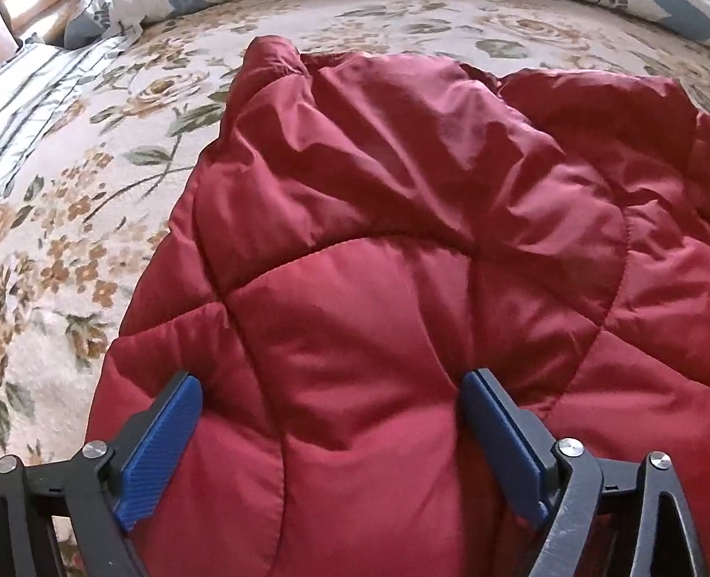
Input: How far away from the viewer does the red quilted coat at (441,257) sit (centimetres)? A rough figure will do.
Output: about 14 centimetres
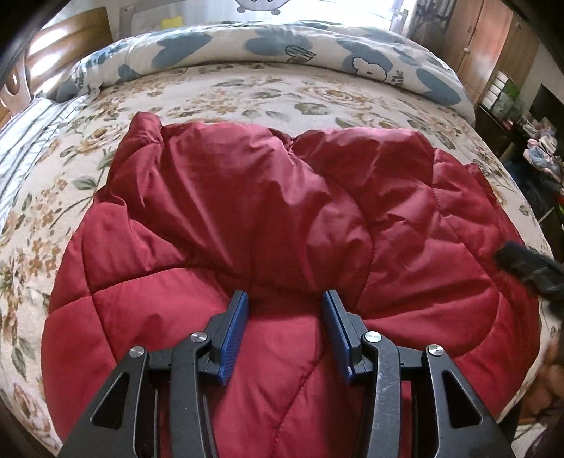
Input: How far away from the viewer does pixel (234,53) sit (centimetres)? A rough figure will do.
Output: about 62 centimetres
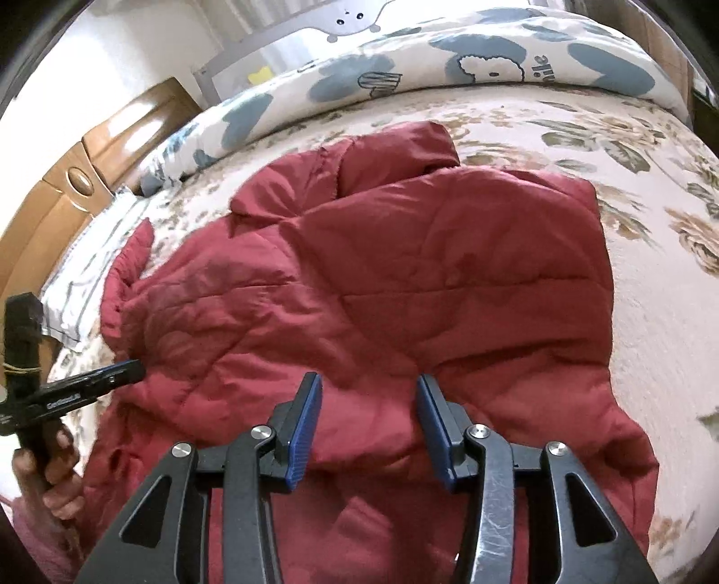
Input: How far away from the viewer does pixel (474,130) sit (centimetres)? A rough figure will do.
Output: about 30 centimetres
